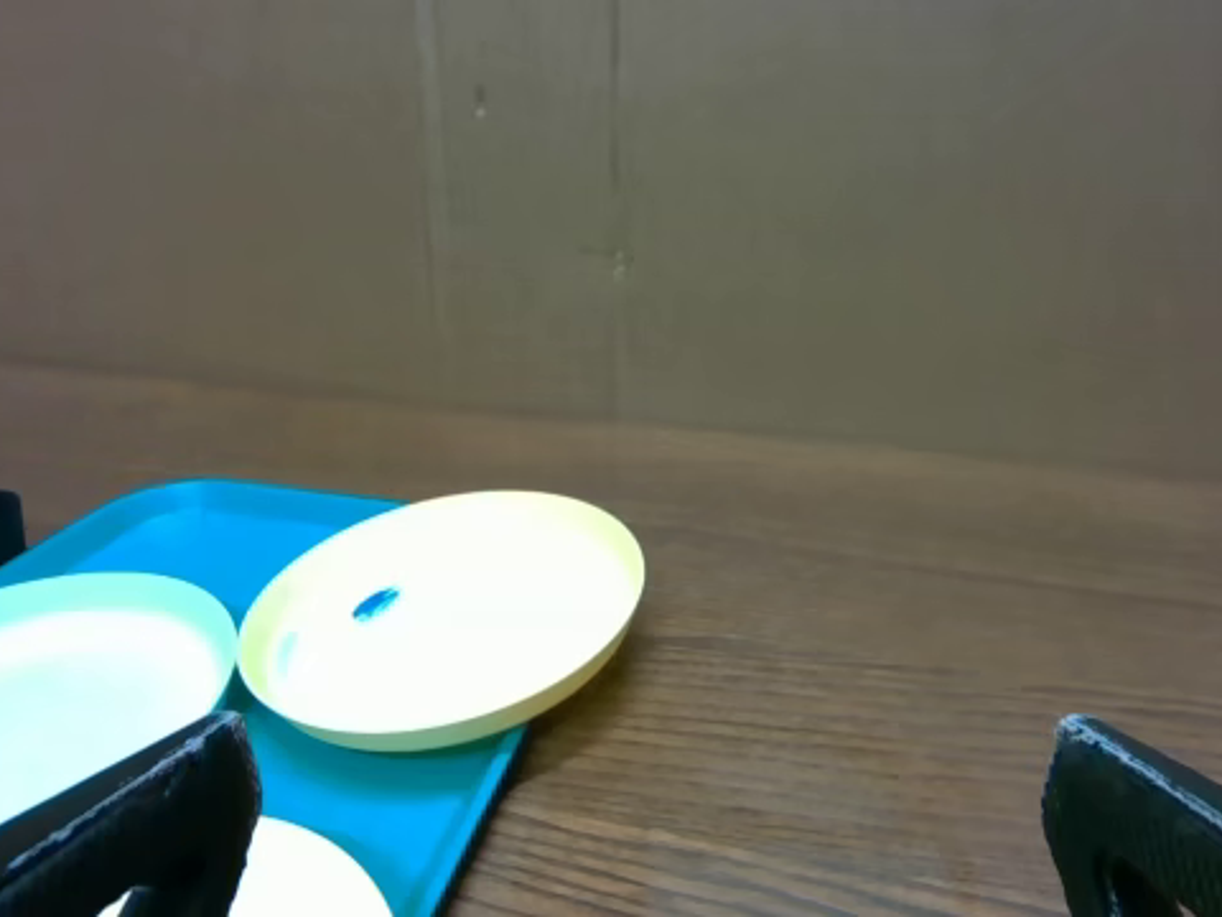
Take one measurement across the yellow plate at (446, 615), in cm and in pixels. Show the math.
Actual size ~ 17.8 cm
Opposite edges: (243, 672), (643, 572)
Apparent size = sqrt((643 - 243)**2 + (672 - 572)**2) = 412 px
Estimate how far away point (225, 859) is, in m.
0.089
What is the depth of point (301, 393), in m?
0.697
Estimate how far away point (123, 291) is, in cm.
71.7
